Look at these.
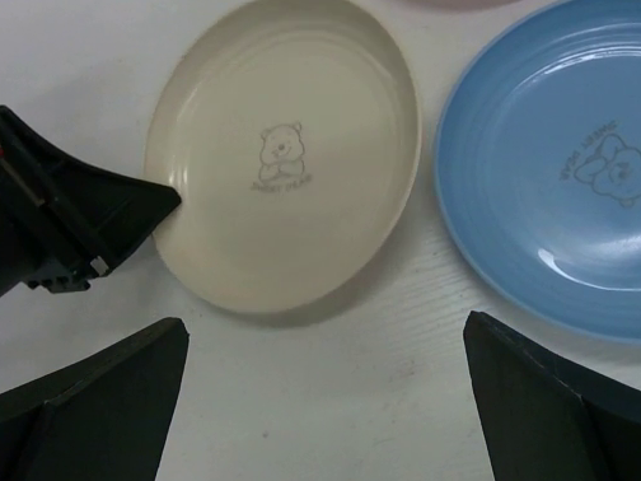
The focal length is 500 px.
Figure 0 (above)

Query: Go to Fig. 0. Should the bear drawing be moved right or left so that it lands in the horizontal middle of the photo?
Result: left
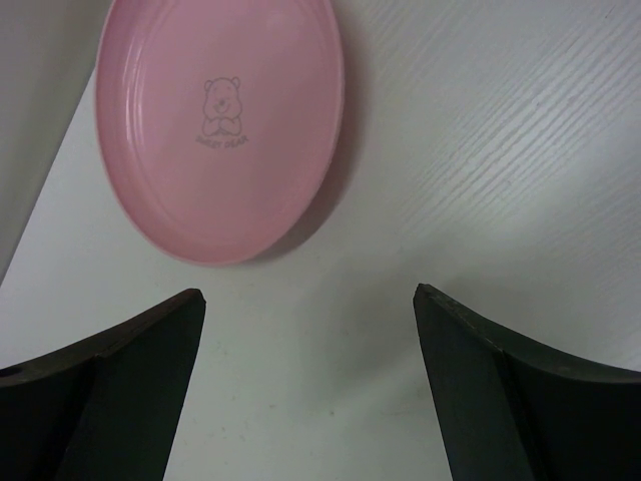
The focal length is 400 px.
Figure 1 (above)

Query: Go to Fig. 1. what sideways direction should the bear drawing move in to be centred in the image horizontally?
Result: right
